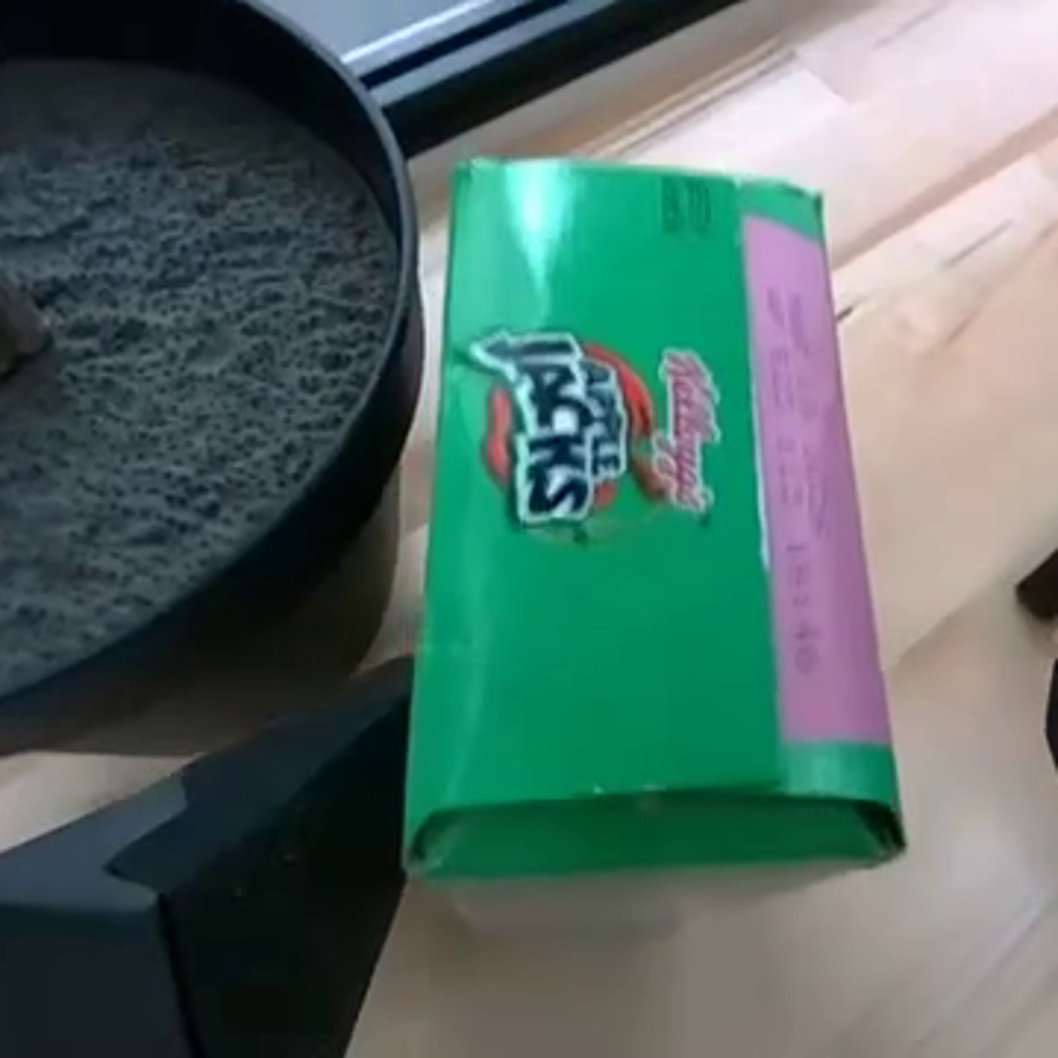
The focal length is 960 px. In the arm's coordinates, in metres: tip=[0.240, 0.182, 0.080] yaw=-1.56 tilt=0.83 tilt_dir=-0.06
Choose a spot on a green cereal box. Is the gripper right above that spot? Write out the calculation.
Green cereal box: pixel (648, 721)
Where the gripper would land: (758, 703)
Offset right in the image ≈ -0.014 m
Offset up in the image ≈ -0.012 m
Image right, in the arm's axes = (cos(yaw), sin(yaw)) = (cos(-1.56), sin(-1.56)) = (0.011, -1.000)
Image up, in the arm's axes = (-sin(yaw), cos(yaw)) = (1.000, 0.011)
Move = offset right × image right + offset up × image up = -0.014 × (0.011, -1.000) + (-0.012) × (1.000, 0.011) = (-0.012, 0.014) m
New position = tip + move = (0.240, 0.182) + (-0.012, 0.014) = (0.228, 0.196) m
Distance to move = √((-0.012)² + 0.014²) = 0.018 m
Lined up (within 0.02 m)? 0.018 < 0.02, so yes
